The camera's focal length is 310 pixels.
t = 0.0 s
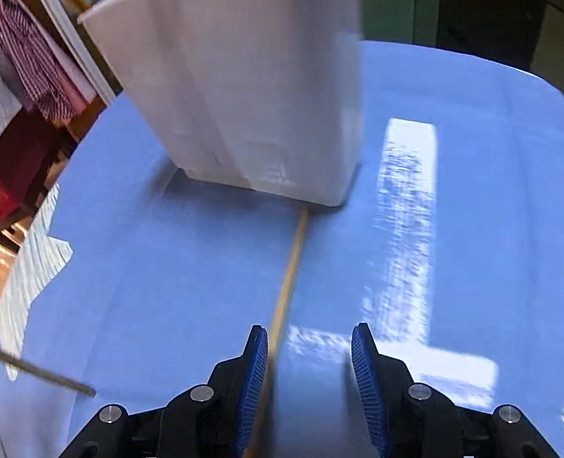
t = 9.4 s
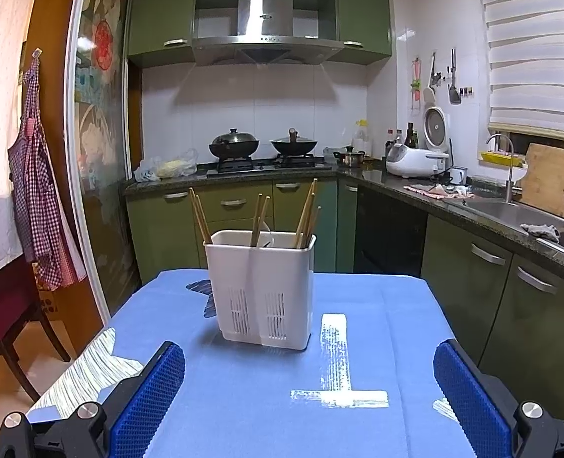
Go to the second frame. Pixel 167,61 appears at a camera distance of 185.6 cm.
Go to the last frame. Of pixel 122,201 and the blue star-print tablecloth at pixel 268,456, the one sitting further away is pixel 122,201.
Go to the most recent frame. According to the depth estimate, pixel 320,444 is 26.2 cm from the camera.
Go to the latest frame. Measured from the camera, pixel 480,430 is 5.9 cm away.
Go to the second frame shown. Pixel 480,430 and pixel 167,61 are 236.5 cm apart.
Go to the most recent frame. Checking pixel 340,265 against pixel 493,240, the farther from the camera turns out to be pixel 340,265.
